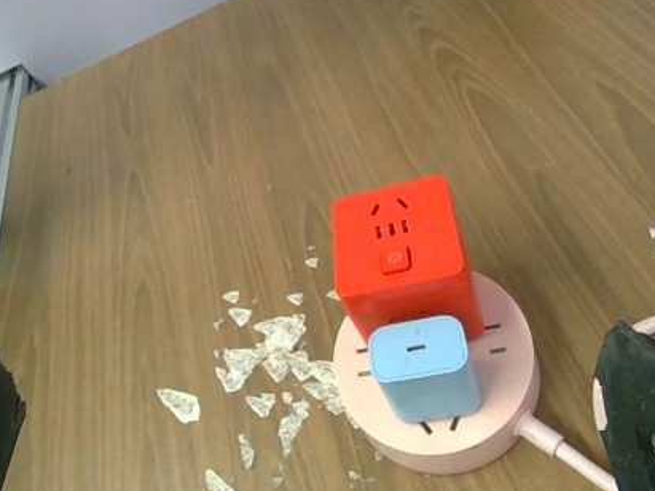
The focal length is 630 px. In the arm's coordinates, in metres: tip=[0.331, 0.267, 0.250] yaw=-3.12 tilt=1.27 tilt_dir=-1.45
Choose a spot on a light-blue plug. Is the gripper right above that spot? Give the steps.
Light-blue plug: pixel (421, 364)
Where the gripper would land: below the picture
Gap right in the picture ≈ -0.004 m
Gap up in the picture ≈ 0.081 m
Picture right, in the arm's axes = (cos(yaw), sin(yaw)) = (cos(-3.12), sin(-3.12)) = (-1.000, -0.022)
Picture up, in the arm's axes = (-sin(yaw), cos(yaw)) = (0.022, -1.000)
Move = gap right · picture right + gap up · picture up = -0.004 · (-1.000, -0.022) + 0.081 · (0.022, -1.000) = (0.006, -0.081) m
Target = tip + move = (0.331, 0.267) + (0.006, -0.081) = (0.337, 0.186) m
Length of the move = √(0.006² + (-0.081)²) = 0.081 m
Lined up (within 0.02 m)? 0.081 ≥ 0.02, so no
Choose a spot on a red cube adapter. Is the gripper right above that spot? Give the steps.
Red cube adapter: pixel (400, 252)
Where the gripper would land: below the picture
Gap right in the picture ≈ -0.003 m
Gap up in the picture ≈ 0.126 m
Picture right, in the arm's axes = (cos(yaw), sin(yaw)) = (cos(-3.12), sin(-3.12)) = (-1.000, -0.022)
Picture up, in the arm's axes = (-sin(yaw), cos(yaw)) = (0.022, -1.000)
Move = gap right · picture right + gap up · picture up = -0.003 · (-1.000, -0.022) + 0.126 · (0.022, -1.000) = (0.006, -0.126) m
Target = tip + move = (0.331, 0.267) + (0.006, -0.126) = (0.337, 0.141) m
Length of the move = √(0.006² + (-0.126)²) = 0.126 m
Lined up (within 0.02 m)? 0.126 ≥ 0.02, so no
